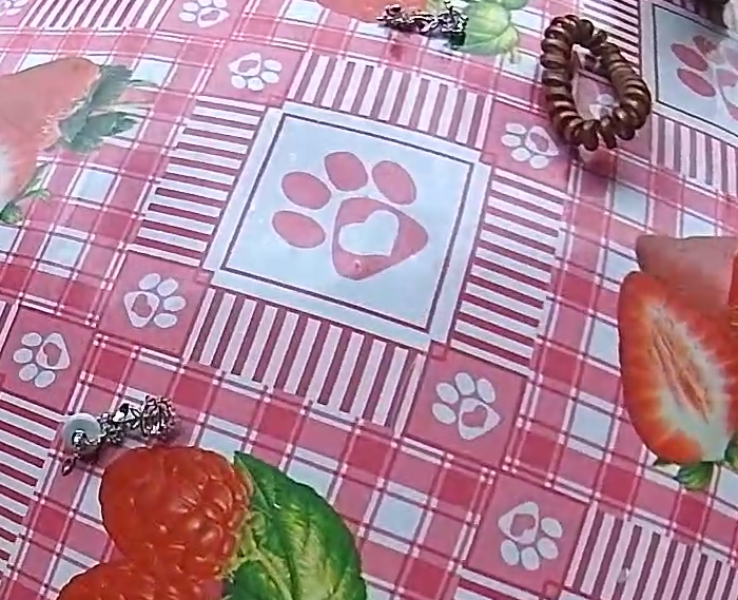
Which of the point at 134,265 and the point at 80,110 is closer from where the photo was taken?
the point at 134,265

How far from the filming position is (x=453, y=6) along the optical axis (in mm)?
243

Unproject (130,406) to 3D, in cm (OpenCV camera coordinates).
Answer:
(-7.0, 3.1, 17.9)

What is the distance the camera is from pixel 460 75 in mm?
229

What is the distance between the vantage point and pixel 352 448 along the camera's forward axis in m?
0.181

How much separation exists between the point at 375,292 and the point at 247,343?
0.042 meters

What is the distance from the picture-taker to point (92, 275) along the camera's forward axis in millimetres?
200

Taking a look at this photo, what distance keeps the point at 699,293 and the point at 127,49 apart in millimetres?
225

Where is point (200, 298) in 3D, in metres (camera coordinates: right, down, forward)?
(-0.052, -0.001, 0.197)

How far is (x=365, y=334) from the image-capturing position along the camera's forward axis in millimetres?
193

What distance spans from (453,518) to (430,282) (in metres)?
0.070

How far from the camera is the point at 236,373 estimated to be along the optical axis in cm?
18.9

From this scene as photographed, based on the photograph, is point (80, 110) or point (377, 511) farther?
point (80, 110)

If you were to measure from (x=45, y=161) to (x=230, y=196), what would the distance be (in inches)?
2.90

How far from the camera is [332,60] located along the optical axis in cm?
23.1

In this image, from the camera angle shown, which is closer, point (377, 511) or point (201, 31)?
point (377, 511)

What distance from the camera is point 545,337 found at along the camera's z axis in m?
0.195

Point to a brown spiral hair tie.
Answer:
(590, 95)
